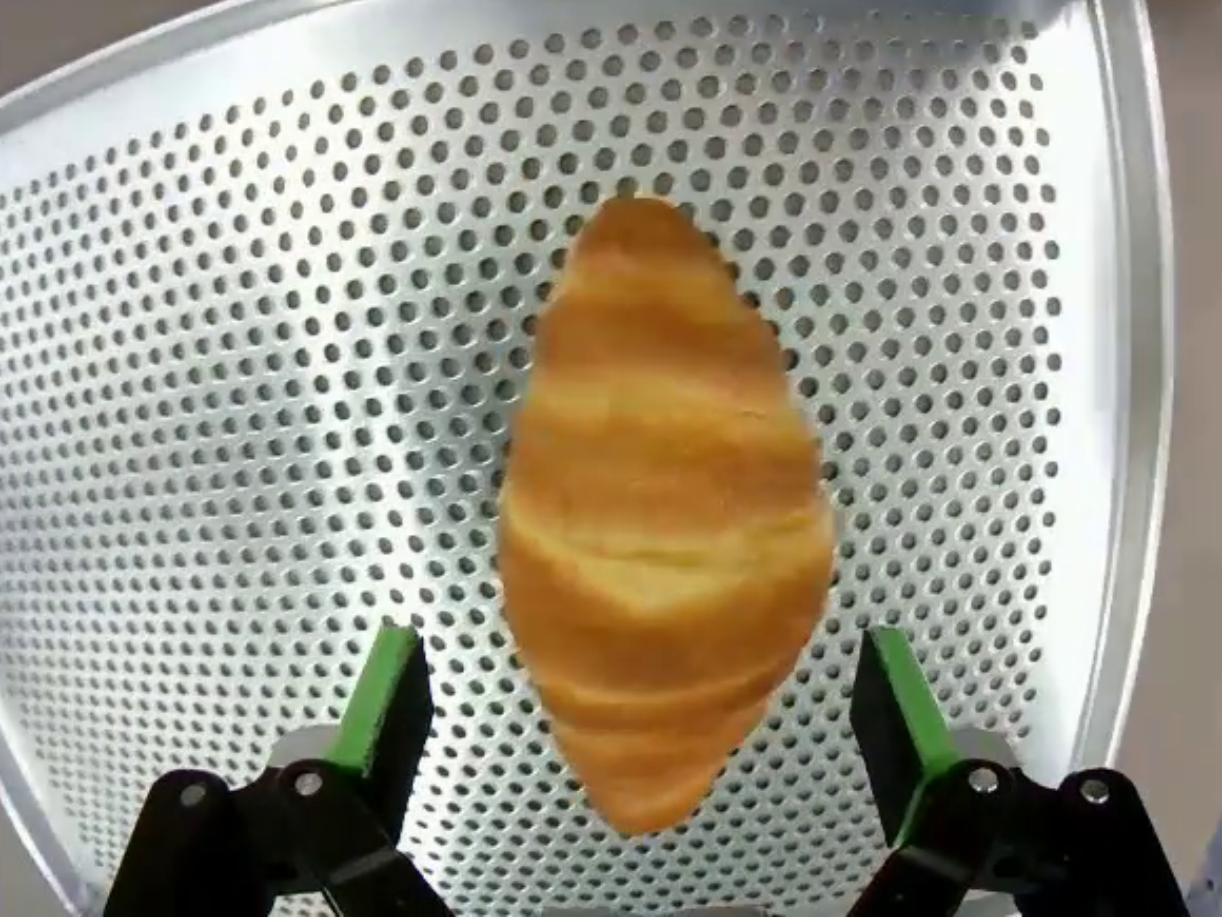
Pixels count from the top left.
**Could you tell me the width of the bread?**
Approx. 63 millimetres

**Please tell me the depth of the bread as seen from the camera.**
Approx. 130 millimetres

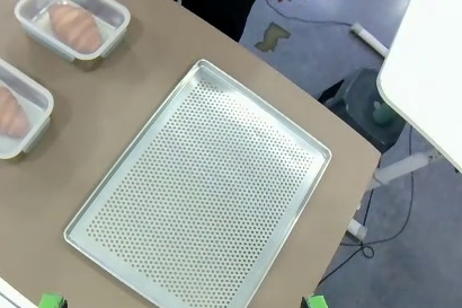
**Could you tell me the width of the perforated metal tray?**
Approx. 309 millimetres

**Please tell me the depth of the perforated metal tray as seen from the camera.**
Approx. 676 millimetres

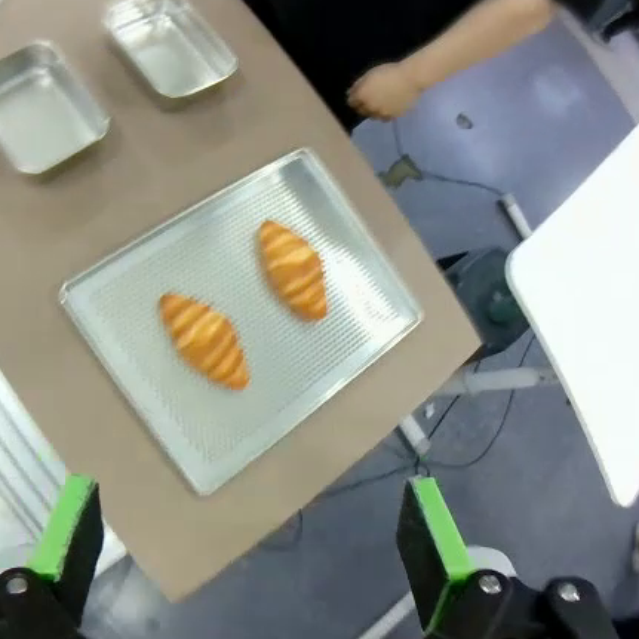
**Could you tell me the width of the croissants?**
Approx. 73 millimetres

**Please tell me the depth of the croissants as seen from the camera.**
Approx. 616 millimetres

